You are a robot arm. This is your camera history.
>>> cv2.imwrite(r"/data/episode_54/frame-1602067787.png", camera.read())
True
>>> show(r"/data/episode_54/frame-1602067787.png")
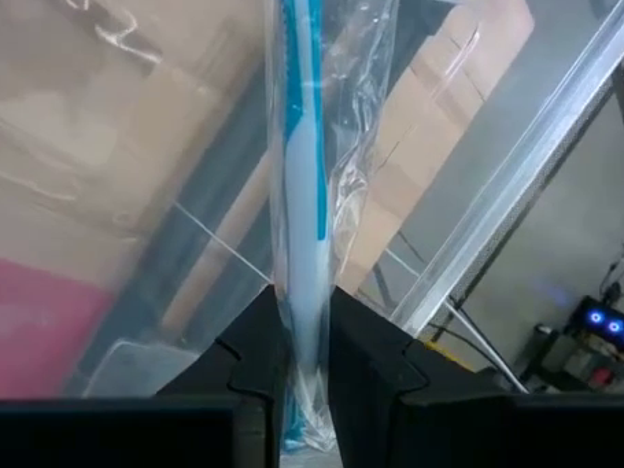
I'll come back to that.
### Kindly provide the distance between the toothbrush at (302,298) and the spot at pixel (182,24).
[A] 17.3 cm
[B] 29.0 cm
A

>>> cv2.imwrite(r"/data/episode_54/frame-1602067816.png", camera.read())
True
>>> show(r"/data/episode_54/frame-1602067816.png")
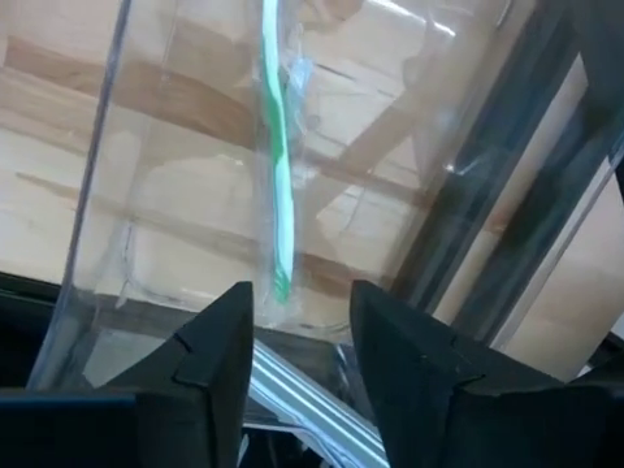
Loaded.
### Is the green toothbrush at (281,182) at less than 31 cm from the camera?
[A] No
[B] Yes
B

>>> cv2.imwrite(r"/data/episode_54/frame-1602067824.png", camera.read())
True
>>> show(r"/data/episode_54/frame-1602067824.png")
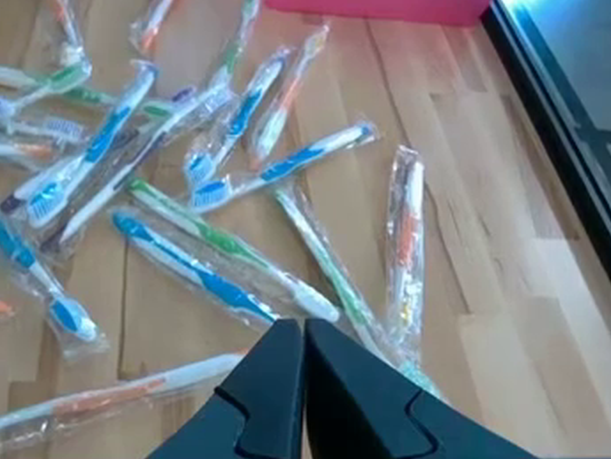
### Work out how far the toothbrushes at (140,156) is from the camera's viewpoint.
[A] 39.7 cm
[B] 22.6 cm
A

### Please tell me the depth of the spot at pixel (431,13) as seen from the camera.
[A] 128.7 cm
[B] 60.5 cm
B

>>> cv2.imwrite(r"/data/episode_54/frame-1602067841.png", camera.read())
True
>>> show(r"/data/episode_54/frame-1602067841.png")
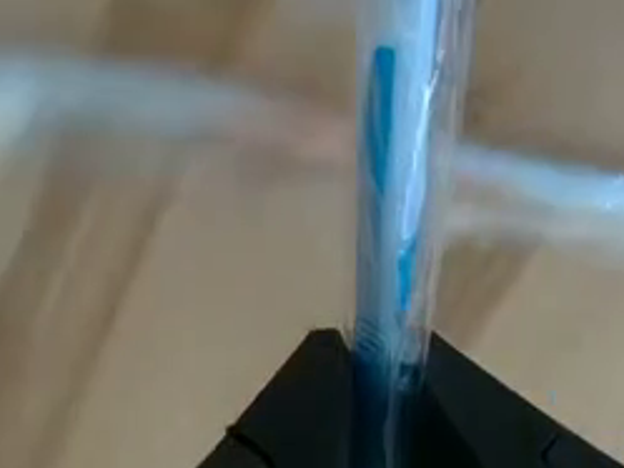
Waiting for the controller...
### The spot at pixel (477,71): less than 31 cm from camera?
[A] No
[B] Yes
B

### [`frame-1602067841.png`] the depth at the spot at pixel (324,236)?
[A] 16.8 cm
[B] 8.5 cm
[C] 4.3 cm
A

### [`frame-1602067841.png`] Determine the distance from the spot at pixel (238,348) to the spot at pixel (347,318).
2.4 cm

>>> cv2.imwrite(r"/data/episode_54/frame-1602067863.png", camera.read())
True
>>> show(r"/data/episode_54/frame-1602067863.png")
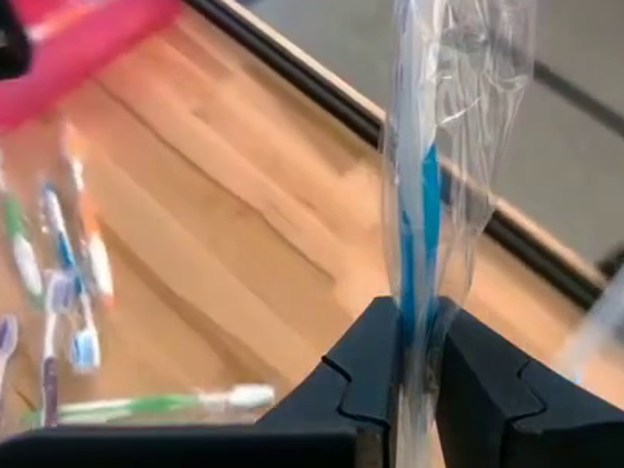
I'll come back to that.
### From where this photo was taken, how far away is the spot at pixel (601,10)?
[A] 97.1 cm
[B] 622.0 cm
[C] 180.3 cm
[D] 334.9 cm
C

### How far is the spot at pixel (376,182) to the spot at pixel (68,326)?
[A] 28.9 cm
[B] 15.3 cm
A

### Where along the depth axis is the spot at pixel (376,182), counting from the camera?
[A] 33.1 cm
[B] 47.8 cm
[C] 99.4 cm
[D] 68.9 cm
B

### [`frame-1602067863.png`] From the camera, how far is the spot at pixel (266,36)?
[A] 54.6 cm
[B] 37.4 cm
A

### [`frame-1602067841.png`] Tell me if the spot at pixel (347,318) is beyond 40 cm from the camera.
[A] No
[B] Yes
A

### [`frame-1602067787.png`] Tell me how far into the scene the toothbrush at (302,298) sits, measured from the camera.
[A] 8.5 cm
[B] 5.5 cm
A

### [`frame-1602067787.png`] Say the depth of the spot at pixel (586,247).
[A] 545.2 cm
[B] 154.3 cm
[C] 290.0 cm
C

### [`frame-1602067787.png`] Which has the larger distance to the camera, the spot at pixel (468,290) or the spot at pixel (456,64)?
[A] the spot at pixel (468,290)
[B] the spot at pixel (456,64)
A

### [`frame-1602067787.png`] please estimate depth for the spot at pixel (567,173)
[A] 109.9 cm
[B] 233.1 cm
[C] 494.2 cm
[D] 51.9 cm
B

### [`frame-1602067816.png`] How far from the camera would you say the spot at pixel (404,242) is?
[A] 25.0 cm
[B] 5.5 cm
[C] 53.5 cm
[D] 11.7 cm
A

